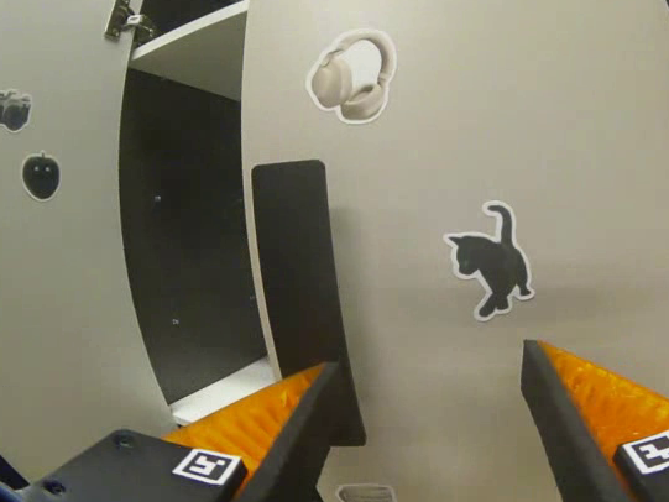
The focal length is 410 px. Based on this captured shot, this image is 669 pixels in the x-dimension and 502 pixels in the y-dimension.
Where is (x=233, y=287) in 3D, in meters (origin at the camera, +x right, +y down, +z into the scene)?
(-0.152, 0.064, 0.577)

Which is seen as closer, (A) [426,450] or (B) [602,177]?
(B) [602,177]

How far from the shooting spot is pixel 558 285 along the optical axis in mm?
181

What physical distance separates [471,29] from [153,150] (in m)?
0.383

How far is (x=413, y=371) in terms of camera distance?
0.215m

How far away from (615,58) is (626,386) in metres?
0.188

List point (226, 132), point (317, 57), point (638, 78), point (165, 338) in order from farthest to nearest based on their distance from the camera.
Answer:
point (226, 132) > point (165, 338) > point (317, 57) > point (638, 78)

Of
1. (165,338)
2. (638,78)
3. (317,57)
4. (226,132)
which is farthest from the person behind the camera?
(226,132)

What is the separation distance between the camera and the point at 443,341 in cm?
20.6

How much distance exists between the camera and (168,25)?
391 millimetres

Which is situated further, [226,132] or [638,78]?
[226,132]

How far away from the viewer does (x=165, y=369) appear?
0.439m

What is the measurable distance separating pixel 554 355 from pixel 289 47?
235 mm

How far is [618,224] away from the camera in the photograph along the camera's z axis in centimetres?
16.4

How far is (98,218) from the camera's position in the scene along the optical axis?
1.167 ft

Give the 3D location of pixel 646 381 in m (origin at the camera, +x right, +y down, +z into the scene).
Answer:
(0.174, 0.099, 0.169)

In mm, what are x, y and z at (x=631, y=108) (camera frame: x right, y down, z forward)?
(154, -81, 151)

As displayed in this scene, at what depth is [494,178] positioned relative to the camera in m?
0.185

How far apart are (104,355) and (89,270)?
10.1 cm

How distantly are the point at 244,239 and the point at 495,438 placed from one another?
0.483m

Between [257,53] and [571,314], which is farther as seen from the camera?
[257,53]

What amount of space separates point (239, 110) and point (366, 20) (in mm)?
415

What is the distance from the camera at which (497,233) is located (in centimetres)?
18.8
